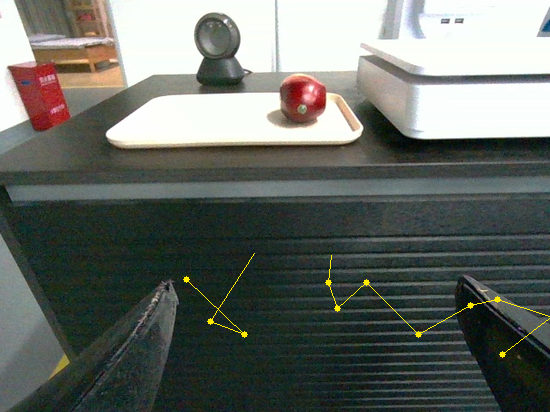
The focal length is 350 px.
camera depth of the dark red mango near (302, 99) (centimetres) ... 42.5
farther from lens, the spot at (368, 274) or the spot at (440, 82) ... spot at (368, 274)
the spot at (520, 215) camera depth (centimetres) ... 36.6
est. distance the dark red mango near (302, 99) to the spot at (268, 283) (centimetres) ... 22.8
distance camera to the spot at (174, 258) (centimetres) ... 39.0
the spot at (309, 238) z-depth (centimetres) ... 37.9
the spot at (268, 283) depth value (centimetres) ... 40.6
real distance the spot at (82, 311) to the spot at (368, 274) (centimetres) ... 35.6
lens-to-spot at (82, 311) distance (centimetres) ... 43.1
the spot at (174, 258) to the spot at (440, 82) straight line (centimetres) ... 33.2
